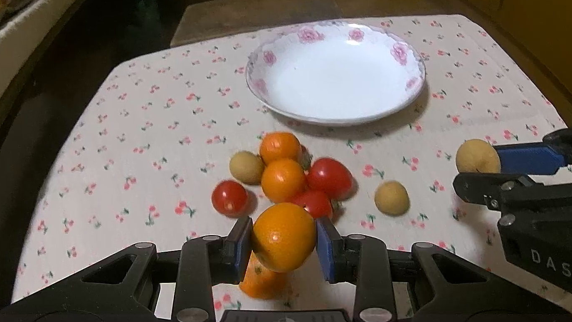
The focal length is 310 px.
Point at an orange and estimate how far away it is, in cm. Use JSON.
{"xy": [283, 232], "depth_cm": 13.7}
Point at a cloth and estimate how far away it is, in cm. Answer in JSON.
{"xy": [137, 169], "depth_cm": 27.8}
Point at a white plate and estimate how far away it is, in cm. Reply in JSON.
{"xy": [324, 73], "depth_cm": 34.3}
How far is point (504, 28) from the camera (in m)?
0.67
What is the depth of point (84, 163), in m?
0.29
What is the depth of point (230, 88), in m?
0.35
